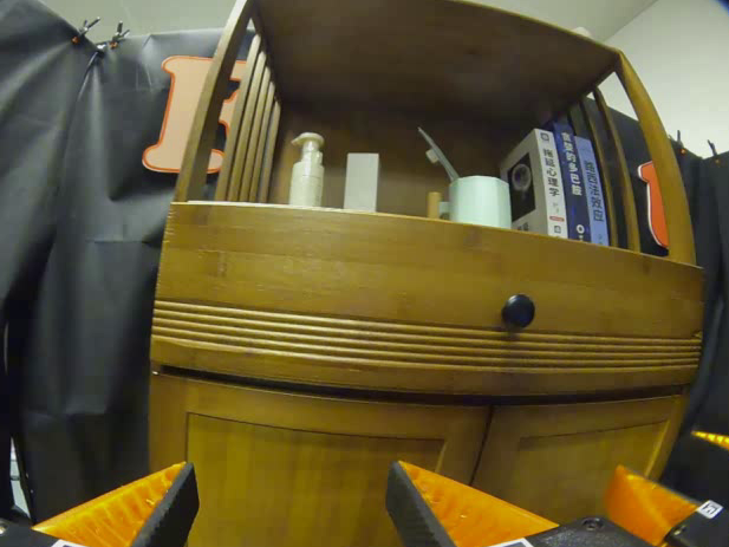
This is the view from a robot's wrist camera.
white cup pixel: (x=479, y=201)
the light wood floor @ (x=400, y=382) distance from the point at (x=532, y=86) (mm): not in this picture
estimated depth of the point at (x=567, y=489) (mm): 261
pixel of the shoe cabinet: (x=423, y=279)
